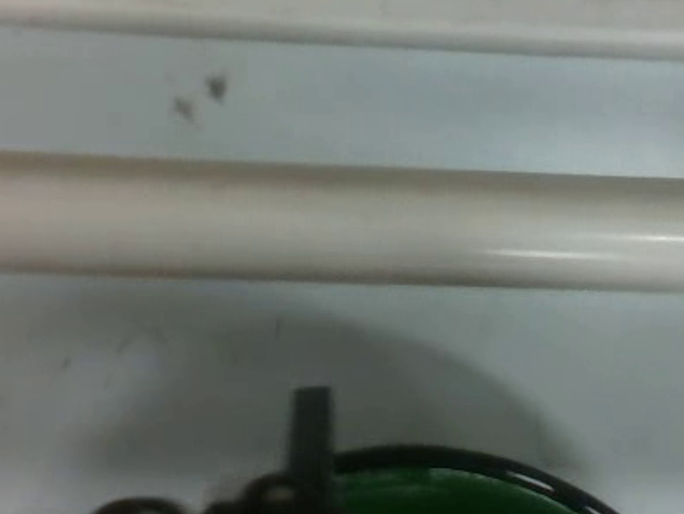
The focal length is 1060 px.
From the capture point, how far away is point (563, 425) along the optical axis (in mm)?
292

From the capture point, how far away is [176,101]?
11.89 inches

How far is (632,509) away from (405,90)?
0.436ft

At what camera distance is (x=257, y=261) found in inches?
6.99

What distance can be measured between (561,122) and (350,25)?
0.172 meters

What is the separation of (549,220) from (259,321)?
12.7 cm

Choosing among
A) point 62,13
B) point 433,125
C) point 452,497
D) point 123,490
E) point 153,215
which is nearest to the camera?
point 62,13

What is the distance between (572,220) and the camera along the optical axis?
0.181 metres

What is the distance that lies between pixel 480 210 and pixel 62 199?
2.73 inches

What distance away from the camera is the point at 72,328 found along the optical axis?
286 millimetres

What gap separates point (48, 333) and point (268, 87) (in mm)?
92

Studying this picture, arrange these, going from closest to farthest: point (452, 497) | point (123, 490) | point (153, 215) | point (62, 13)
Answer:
point (62, 13), point (153, 215), point (452, 497), point (123, 490)

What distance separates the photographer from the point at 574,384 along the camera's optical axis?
0.965 ft

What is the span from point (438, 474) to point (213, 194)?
0.298 feet

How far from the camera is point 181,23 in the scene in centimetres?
15.1

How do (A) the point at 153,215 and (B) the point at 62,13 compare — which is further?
(A) the point at 153,215

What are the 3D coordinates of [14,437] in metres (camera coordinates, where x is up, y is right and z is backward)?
(-0.046, -0.084, -0.279)

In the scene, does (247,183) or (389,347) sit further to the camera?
(389,347)

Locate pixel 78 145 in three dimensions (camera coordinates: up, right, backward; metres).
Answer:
(0.031, -0.073, -0.297)

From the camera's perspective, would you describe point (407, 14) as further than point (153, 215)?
No

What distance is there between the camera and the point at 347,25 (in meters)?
0.152

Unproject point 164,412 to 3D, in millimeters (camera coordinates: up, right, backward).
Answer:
(-41, -47, -283)

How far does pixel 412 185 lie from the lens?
0.595 feet
